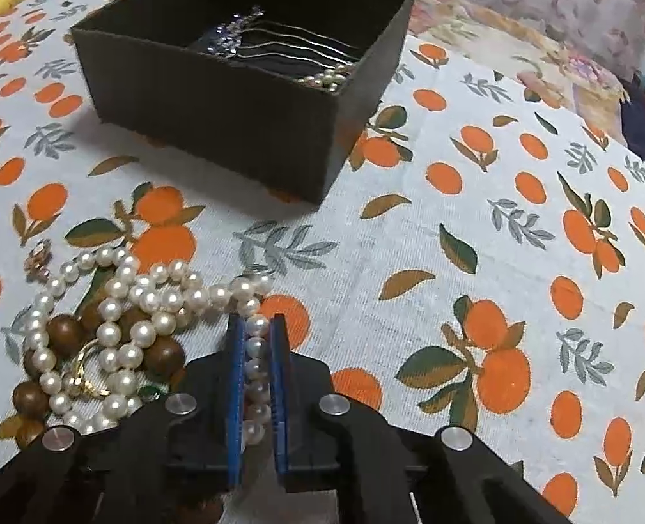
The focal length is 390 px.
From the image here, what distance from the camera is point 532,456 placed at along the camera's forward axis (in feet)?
0.393

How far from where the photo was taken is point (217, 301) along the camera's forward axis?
129 mm

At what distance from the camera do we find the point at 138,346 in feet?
0.378

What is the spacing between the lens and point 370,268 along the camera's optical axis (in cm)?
15.0

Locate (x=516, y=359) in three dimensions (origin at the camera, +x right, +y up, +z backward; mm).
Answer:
(77, -39, -138)

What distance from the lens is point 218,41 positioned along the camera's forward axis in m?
0.198

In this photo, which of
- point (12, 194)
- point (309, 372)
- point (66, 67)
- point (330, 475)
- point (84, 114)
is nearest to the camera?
point (330, 475)

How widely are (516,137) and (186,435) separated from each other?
22.4cm

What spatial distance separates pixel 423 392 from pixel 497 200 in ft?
0.330

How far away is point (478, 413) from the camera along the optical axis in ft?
0.416

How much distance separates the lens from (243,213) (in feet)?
0.508

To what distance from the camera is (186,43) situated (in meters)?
0.208

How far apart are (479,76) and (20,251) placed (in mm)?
289

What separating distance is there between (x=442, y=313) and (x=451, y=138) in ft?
0.332

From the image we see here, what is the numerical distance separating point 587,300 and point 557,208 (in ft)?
0.173

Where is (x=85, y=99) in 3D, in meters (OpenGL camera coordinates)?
(-0.132, 0.092, -0.181)

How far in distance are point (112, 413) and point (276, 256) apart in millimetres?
81

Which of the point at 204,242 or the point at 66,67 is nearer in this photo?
the point at 204,242

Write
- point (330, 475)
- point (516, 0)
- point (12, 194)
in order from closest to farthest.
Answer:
point (330, 475) → point (12, 194) → point (516, 0)

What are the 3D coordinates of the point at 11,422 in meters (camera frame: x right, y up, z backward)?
(-0.105, -0.061, -0.098)

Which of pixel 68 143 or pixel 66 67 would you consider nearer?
pixel 68 143

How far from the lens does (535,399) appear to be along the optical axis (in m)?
0.131
